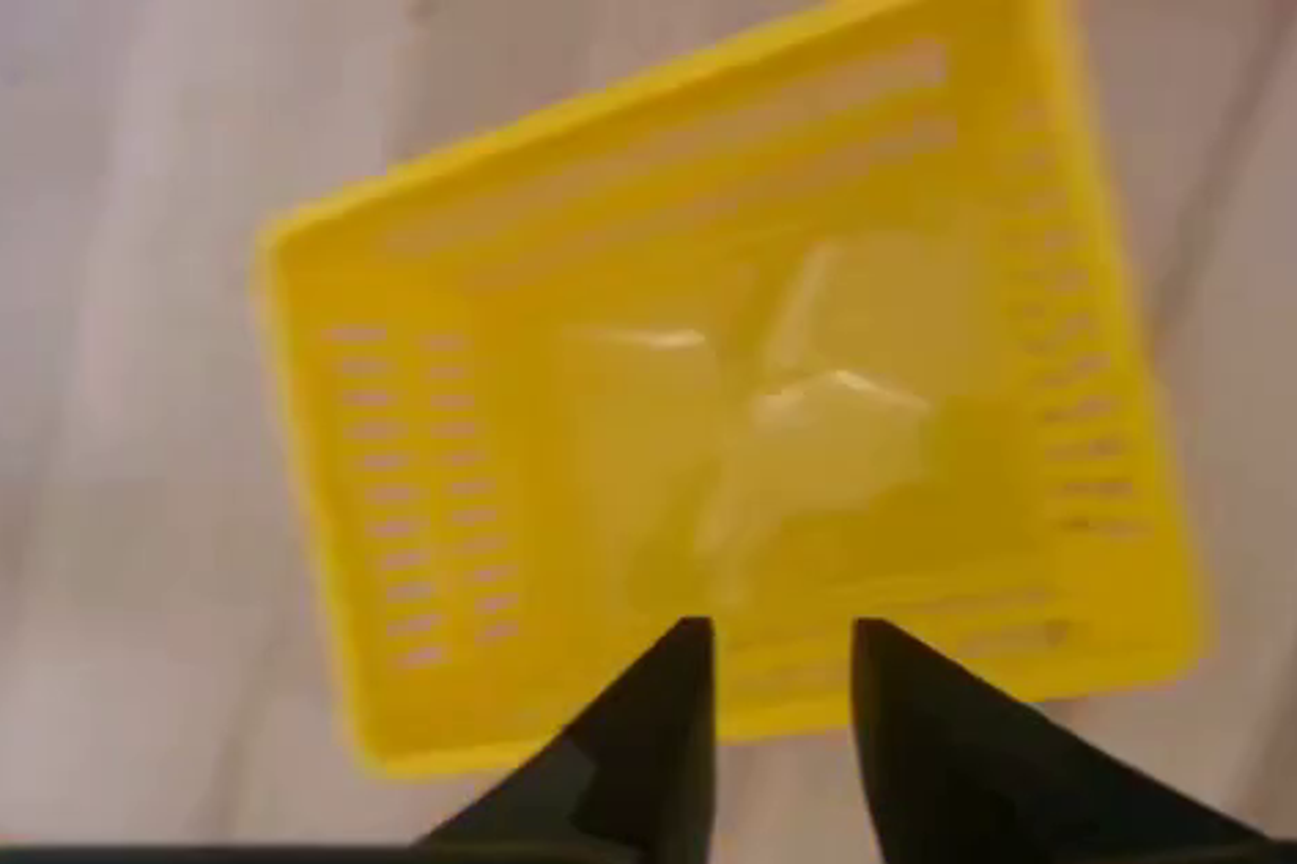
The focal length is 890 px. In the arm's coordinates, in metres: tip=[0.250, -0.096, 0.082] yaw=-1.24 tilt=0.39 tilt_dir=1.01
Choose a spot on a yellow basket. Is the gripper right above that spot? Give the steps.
Yellow basket: at (708, 357)
Where the gripper would land: (853, 568)
Offset right in the image ≈ -0.033 m
Offset up in the image ≈ 0.047 m
Image right, in the arm's axes = (cos(yaw), sin(yaw)) = (cos(-1.24), sin(-1.24)) = (0.325, -0.946)
Image up, in the arm's axes = (-sin(yaw), cos(yaw)) = (0.946, 0.325)
Move = offset right × image right + offset up × image up = -0.033 × (0.325, -0.946) + 0.047 × (0.946, 0.325) = (0.034, 0.046) m
Target = tip + move = (0.250, -0.096) + (0.034, 0.046) = (0.284, -0.050) m
Length of the move = √(0.034² + 0.046²) = 0.057 m
Lined up (within 0.02 m)? 0.057 ≥ 0.02, so no
